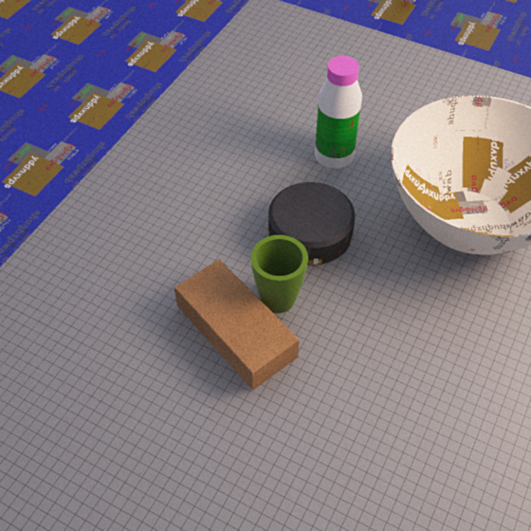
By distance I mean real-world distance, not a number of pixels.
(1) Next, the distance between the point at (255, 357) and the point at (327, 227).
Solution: 16 centimetres
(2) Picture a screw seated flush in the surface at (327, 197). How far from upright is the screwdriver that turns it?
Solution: 0 deg
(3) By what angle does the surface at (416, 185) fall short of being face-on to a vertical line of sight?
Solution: 53 deg
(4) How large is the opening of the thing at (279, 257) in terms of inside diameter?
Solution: 4 centimetres
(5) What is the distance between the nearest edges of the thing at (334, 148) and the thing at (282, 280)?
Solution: 16 centimetres
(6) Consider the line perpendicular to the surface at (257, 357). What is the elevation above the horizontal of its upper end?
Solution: 90 deg
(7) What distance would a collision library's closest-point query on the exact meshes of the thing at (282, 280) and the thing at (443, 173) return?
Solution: 10 centimetres
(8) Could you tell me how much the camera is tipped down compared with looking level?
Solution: 53 deg
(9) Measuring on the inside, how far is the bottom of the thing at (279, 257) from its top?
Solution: 6 centimetres
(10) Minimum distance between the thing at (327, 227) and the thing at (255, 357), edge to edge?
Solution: 6 centimetres
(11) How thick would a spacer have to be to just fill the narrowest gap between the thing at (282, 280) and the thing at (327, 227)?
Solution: 2 centimetres
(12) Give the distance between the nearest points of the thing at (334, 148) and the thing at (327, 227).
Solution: 5 centimetres
